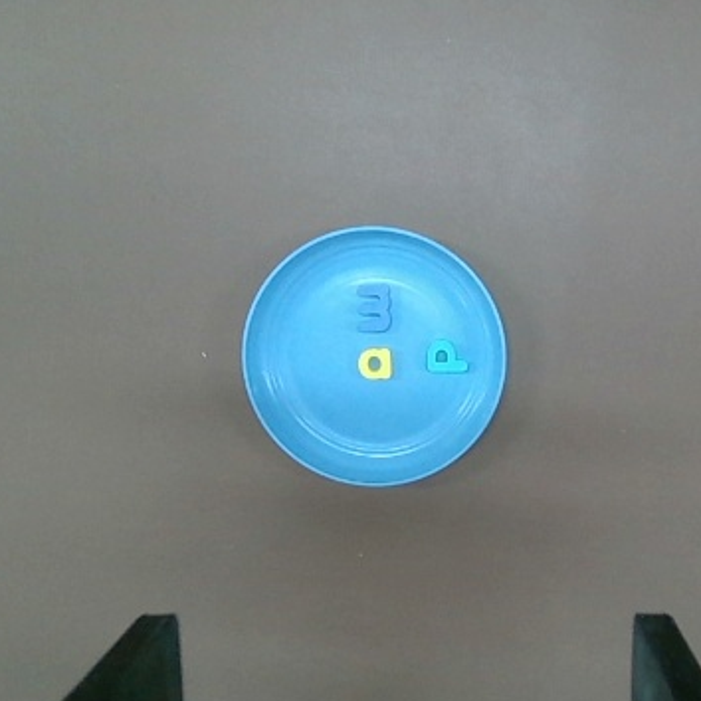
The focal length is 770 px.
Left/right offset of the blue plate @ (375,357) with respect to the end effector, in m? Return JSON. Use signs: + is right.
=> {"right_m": -0.054}
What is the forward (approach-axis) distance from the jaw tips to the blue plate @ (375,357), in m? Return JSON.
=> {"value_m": 0.430}
